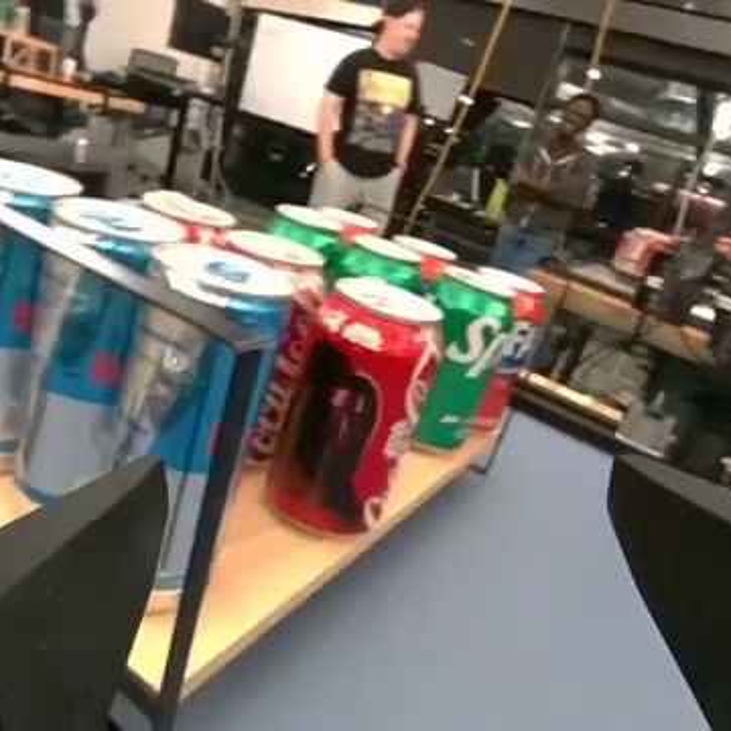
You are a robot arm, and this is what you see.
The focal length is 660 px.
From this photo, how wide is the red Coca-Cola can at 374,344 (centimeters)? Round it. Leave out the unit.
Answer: 6
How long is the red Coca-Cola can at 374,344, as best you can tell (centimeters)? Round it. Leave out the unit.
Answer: 13
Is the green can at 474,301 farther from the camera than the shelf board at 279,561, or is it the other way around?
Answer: green can
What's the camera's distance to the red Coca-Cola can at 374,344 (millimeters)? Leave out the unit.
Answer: 303
